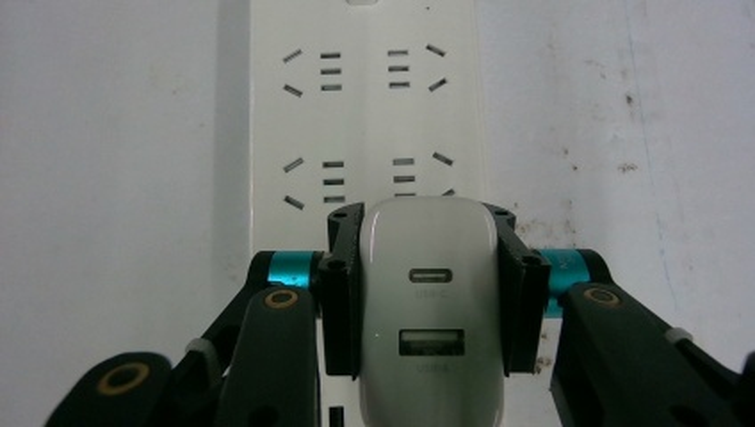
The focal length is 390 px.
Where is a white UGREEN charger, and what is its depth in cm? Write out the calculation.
Position in the image: (431, 374)
Edge pixels: (364, 312), (497, 312)
Size in the image = 497 − 364 = 133 px
Real size ≈ 2.8 cm
Depth = focal length × real size / size in the image = 390 × 2.8 / 133 = 8.2 cm
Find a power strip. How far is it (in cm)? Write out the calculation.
Position in the image: (367, 137)
Edge pixels: (253, 125), (481, 125)
Size in the image = 481 − 253 = 228 px
Real size ≈ 8.3 cm
Depth = focal length × real size / size in the image = 390 × 8.3 / 228 = 14.2 cm
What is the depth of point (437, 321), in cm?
8.1
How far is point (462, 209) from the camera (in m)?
0.087
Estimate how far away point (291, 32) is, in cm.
14.6
